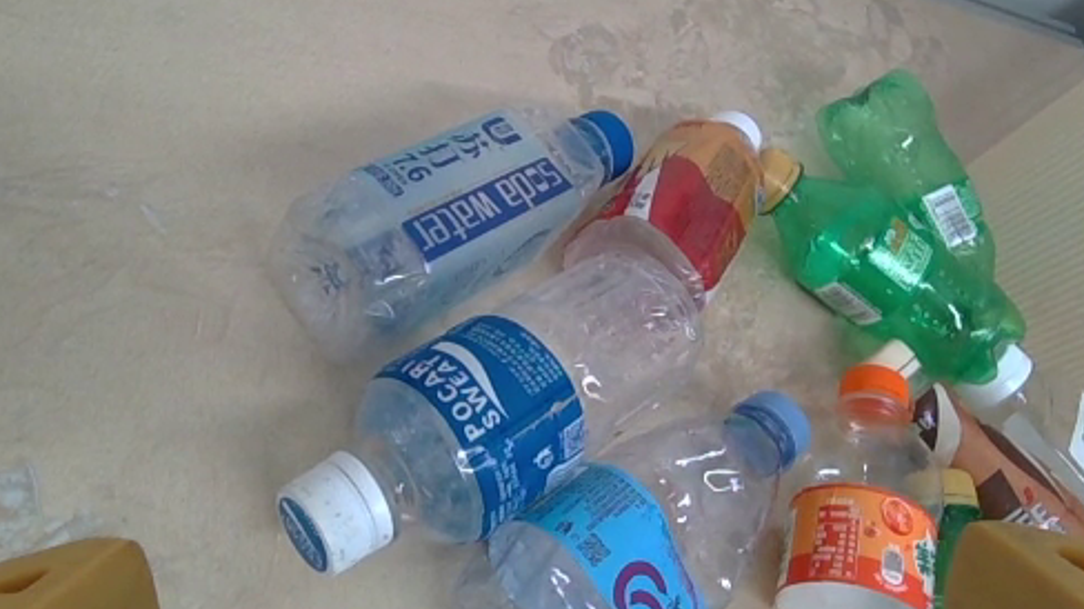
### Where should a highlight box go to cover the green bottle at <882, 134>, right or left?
right

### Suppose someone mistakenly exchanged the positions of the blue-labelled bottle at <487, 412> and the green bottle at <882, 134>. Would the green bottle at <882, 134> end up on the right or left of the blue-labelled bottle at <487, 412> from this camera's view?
left

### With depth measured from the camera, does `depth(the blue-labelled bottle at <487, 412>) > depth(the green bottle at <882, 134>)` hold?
no

